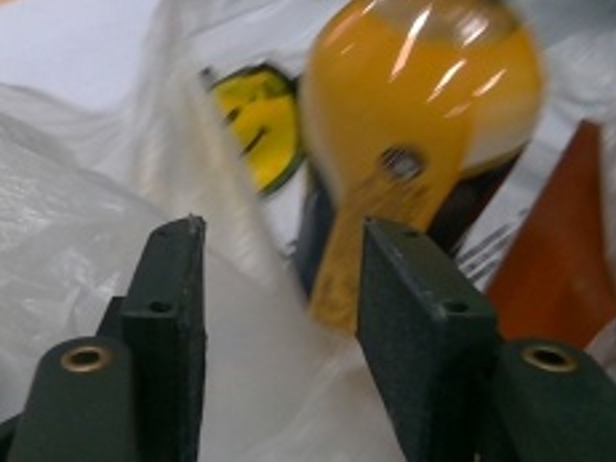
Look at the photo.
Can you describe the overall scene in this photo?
A dark two-fingered gripper reaches in from the bottom over crumpled, translucent plastic. Beyond it are a shiny orange-yellow object, a yellow smiley-like face design and a reddish-brown item. The picture is rather blurry.

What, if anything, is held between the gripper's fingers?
Nothing appears to be held, as the fingers are open with a gap between them.

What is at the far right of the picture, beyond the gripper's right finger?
It is a smooth reddish-brown object with a slanted edge, only partly in view.

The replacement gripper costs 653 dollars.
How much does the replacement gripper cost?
653 dollars

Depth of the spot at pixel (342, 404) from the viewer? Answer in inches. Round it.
8

